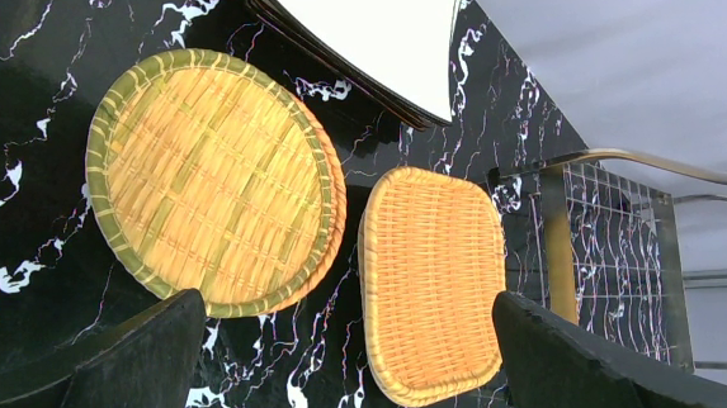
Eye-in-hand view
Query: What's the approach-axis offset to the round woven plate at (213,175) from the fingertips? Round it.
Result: approximately 6 in
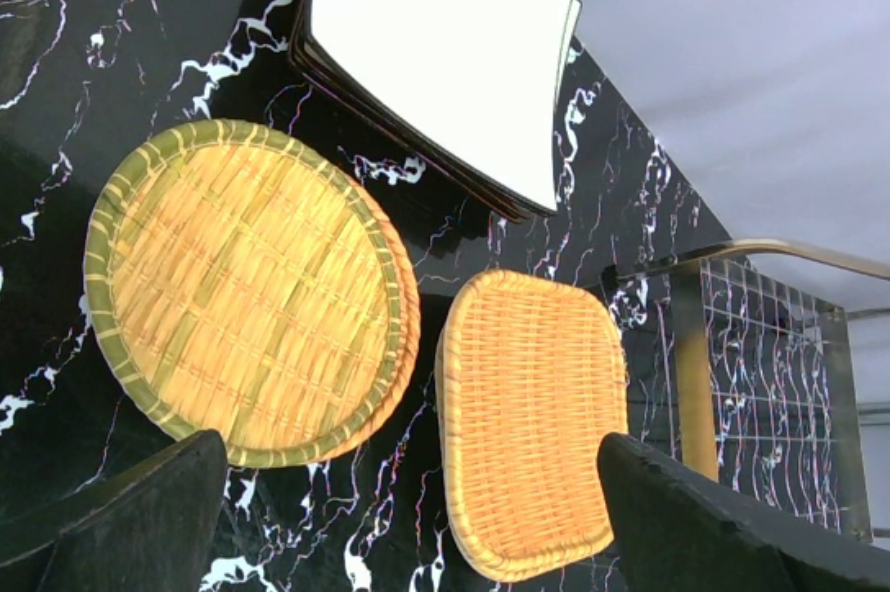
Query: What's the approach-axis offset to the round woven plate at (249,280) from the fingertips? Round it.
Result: approximately 7 in
